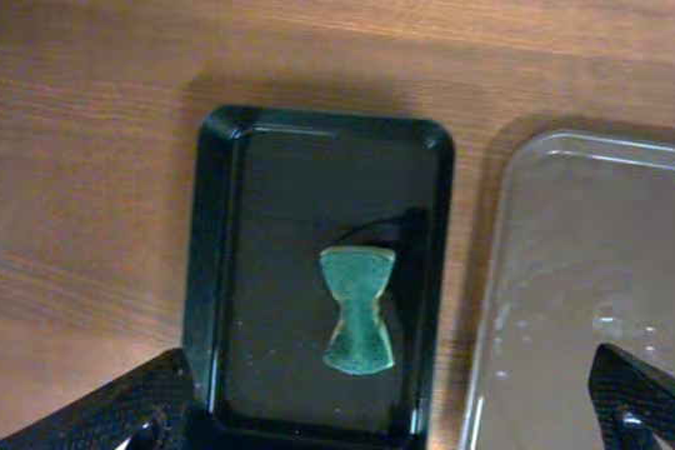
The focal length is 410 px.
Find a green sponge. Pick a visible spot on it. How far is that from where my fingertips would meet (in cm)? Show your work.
Where the fingertips would meet: pixel (389, 369), depth ≈ 9.5 cm
Green sponge: pixel (358, 266), depth ≈ 30.0 cm
Forward = object depth − fingertip depth = 30.0 − 9.5 = 20.5 cm
Right of the fingertips ≈ -2.5 cm
Down from the fingertips ≈ -0.4 cm
Distance = √(forward² + right² + down²) = √(20.5² + (-2.5)² + (-0.4)²) = 20.7 cm
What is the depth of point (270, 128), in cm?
33.2
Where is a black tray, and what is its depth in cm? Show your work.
Location: (315, 180)
Opposite edges: (189, 274), (439, 295)
Apparent size = √((439 − 189)² + (295 − 274)²) = 251 px
Real size ≈ 19.2 cm
Distance from the camera = focal length × real size / apparent size = 410 × 19.2 / 251 = 31.4 cm
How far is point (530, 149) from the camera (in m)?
0.318
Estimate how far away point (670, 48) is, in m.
0.318
